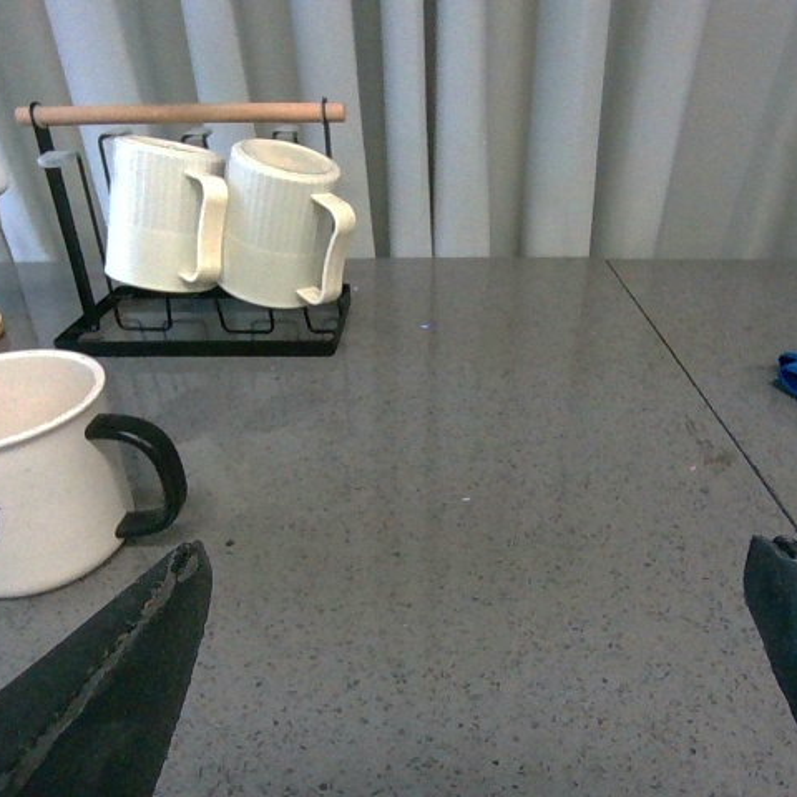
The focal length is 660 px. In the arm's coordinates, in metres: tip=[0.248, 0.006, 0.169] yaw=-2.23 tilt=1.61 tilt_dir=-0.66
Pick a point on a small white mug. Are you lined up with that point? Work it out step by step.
Small white mug: pixel (168, 190)
Going straight down, the gripper lands: below the image
Gap right in the image ≈ -0.174 m
Gap up in the image ≈ 0.395 m
Image right, in the arm's axes = (cos(yaw), sin(yaw)) = (cos(-2.23), sin(-2.23)) = (-0.612, -0.790)
Image up, in the arm's axes = (-sin(yaw), cos(yaw)) = (0.790, -0.612)
Move = gap right · image right + gap up · image up = -0.174 · (-0.612, -0.790) + 0.395 · (0.790, -0.612) = (0.419, -0.104) m
New position = tip + move = (0.248, 0.006) + (0.419, -0.104) = (0.667, -0.098) m
Distance to move = √(0.419² + (-0.104)²) = 0.432 m
Lined up (within 0.02 m)? 0.432 ≥ 0.02, so no
